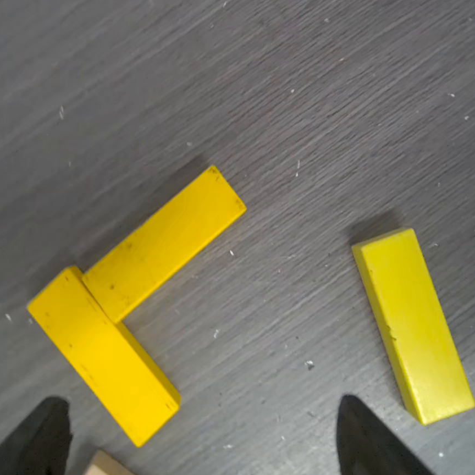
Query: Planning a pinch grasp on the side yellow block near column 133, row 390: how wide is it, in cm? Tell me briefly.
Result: I'd say 3.1 cm.
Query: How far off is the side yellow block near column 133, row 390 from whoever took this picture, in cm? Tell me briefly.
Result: Depth: 18.3 cm.
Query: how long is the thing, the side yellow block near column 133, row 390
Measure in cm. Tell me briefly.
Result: My estimate is 8.7 cm.
